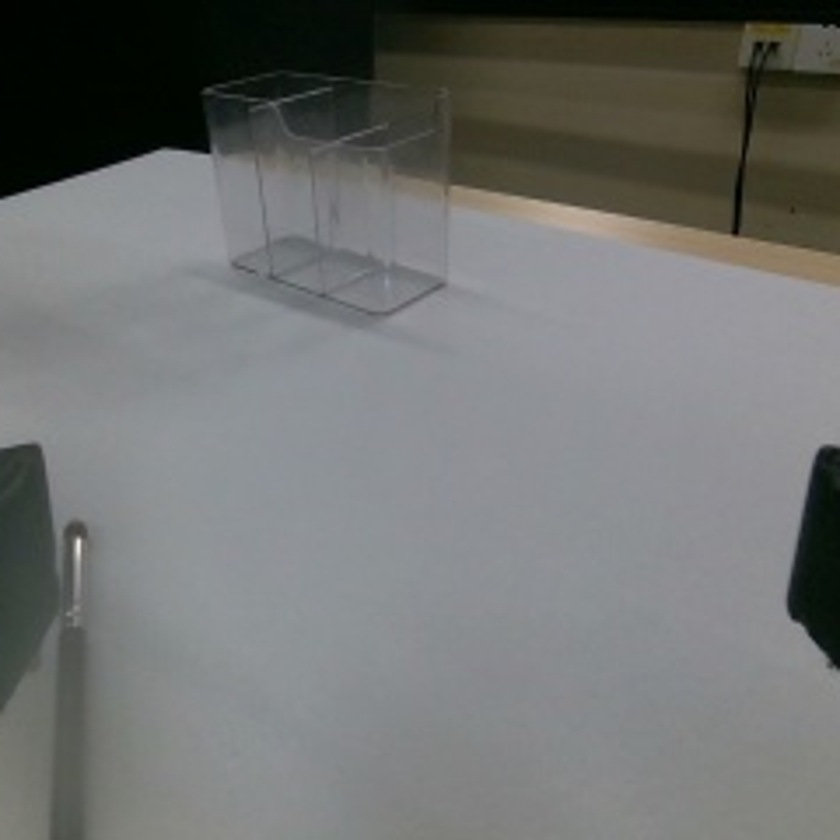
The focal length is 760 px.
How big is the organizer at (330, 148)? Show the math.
Actual span ≈ 12.3 cm
Opposite edges: (322, 294), (328, 77)
Span in the image = sqrt((328 - 322)^2 + (294 - 77)^2) = 217 px
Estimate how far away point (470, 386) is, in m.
0.328
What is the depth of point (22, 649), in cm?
7.9
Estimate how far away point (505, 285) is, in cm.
41.1
